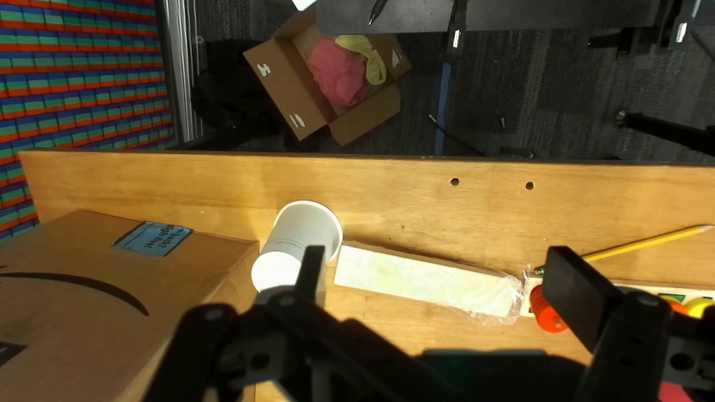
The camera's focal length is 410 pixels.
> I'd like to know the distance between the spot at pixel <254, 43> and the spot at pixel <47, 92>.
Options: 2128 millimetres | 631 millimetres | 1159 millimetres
631 millimetres
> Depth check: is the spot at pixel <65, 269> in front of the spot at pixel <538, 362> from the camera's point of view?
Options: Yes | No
No
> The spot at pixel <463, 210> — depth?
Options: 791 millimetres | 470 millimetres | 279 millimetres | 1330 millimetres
470 millimetres
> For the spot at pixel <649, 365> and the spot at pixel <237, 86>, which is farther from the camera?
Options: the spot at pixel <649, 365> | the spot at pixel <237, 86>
the spot at pixel <237, 86>
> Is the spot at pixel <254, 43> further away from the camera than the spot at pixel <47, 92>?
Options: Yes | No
Yes
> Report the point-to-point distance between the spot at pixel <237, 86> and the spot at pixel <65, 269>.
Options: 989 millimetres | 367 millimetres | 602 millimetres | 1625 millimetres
989 millimetres
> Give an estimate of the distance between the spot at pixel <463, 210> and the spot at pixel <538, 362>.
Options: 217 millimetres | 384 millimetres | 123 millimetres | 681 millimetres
384 millimetres
